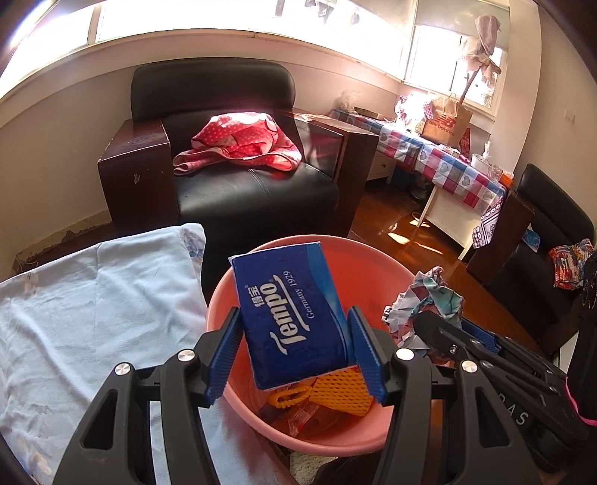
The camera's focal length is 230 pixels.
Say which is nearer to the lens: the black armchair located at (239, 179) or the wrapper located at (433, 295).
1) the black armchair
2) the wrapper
2
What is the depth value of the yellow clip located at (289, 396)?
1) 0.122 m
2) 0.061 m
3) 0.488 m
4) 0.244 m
4
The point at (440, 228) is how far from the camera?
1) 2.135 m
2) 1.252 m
2
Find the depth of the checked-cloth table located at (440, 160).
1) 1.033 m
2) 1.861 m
1
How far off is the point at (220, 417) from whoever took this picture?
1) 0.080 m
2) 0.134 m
2
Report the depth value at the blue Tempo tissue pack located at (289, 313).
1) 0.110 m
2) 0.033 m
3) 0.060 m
1
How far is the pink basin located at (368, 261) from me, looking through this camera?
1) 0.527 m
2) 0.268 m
2
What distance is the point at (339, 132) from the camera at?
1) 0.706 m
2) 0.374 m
1
